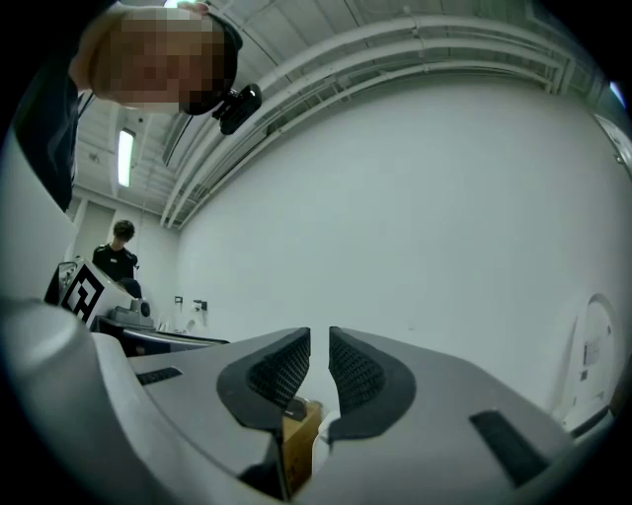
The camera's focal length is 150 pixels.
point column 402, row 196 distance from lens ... 58.0 centimetres.
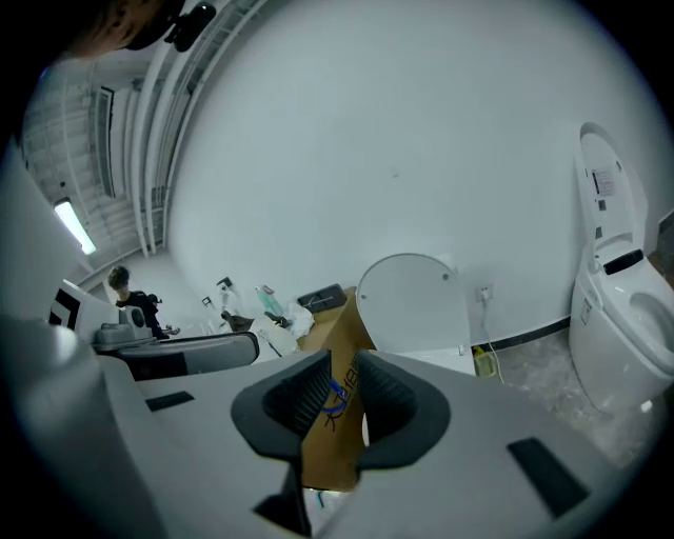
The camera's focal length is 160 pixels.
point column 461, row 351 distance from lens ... 44.1 centimetres.
